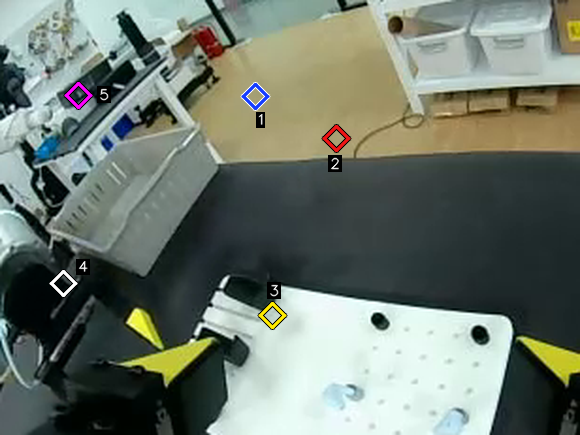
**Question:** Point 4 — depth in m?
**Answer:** Roughly 0.35 meters.

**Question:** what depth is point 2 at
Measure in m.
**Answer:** Its depth is about 2.00 meters.

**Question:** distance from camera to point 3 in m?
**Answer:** Somewhere near 0.36 meters.

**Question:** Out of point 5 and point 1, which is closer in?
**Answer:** That would be point 5.

